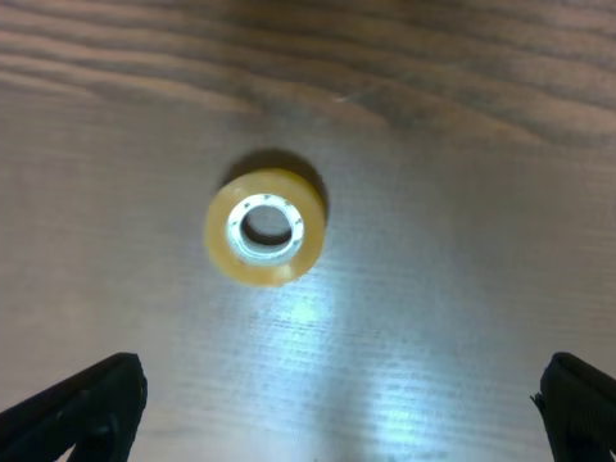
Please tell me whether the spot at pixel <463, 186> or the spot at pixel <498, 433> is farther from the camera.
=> The spot at pixel <498, 433>.
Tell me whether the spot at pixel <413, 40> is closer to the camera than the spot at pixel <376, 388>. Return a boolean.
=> True
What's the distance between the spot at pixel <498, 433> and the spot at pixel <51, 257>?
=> 10.4 in.
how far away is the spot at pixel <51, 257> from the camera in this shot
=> 8.8 in.
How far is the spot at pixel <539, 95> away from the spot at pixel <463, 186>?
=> 2.1 in.
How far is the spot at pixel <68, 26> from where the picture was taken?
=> 7.7 in.
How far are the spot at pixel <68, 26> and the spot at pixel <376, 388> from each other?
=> 9.3 in.
